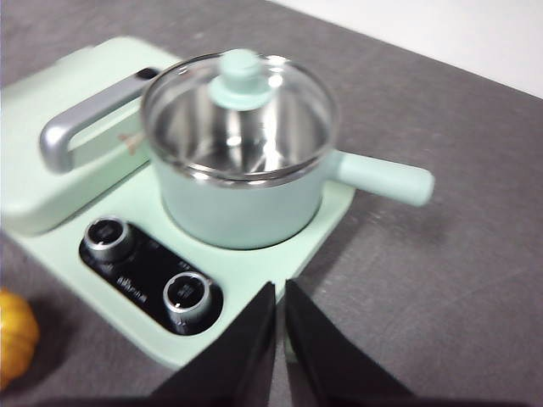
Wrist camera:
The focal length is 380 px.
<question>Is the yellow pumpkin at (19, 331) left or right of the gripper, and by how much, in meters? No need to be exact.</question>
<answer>Best guess: 0.19 meters to the left.</answer>
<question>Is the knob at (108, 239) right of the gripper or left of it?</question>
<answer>Left for the knob at (108, 239).</answer>
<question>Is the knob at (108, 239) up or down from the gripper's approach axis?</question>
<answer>Go down.</answer>
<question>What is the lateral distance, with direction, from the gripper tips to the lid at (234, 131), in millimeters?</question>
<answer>40 millimeters to the left, roughly.</answer>
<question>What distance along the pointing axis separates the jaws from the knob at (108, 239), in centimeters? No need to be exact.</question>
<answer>Roughly 17 centimeters.</answer>
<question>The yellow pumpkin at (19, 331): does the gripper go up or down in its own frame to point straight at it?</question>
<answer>It's down in the gripper's frame.</answer>
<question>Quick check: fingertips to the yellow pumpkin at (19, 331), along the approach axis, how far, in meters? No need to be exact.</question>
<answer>Still 0.13 meters.</answer>
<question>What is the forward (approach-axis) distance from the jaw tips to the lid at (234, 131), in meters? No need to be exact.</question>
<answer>About 0.24 meters.</answer>
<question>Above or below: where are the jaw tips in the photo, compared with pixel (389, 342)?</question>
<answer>In the photo, the jaw tips are above pixel (389, 342).</answer>
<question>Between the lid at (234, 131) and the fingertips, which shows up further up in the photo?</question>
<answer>In the photo, the lid at (234, 131) appears further up.</answer>
